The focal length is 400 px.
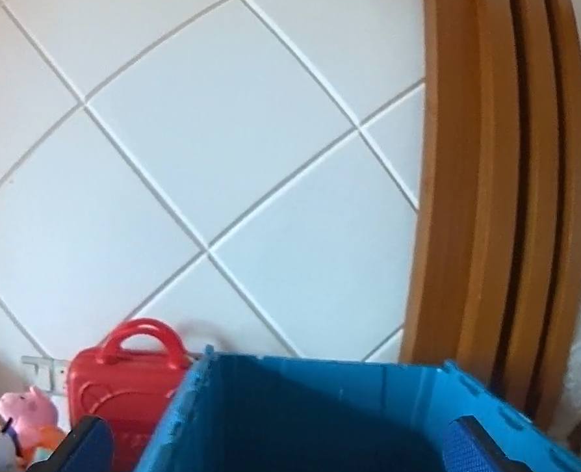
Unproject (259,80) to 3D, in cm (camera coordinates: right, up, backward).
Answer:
(-6.2, 33.3, -80.7)

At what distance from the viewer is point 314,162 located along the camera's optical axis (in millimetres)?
833

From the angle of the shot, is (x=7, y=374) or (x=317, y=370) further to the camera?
(x=7, y=374)

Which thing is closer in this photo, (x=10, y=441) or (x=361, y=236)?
(x=10, y=441)

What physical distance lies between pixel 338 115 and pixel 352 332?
0.476 m

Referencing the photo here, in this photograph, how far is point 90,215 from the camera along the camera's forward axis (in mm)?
742

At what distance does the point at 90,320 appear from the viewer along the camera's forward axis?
2.435ft

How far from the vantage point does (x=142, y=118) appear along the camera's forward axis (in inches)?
29.93

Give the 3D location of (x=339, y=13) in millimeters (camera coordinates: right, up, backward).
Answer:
(116, 530, -837)

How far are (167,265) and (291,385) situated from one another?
360 mm

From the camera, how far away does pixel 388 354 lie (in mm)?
877

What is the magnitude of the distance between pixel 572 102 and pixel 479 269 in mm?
545

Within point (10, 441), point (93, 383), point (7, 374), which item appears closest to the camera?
point (10, 441)

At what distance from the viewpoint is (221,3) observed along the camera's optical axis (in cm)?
78.4

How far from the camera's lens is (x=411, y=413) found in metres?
0.588

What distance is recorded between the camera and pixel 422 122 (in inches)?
34.70

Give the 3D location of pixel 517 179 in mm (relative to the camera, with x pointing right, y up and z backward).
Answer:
(488, 140, -764)

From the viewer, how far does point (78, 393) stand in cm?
58.5

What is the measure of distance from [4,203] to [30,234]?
0.096m

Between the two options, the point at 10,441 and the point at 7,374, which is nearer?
the point at 10,441

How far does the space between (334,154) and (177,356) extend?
1.689 ft

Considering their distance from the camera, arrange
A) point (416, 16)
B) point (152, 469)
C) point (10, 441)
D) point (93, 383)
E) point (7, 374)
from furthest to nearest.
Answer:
1. point (416, 16)
2. point (7, 374)
3. point (93, 383)
4. point (10, 441)
5. point (152, 469)

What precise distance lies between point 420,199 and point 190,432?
25.73 inches
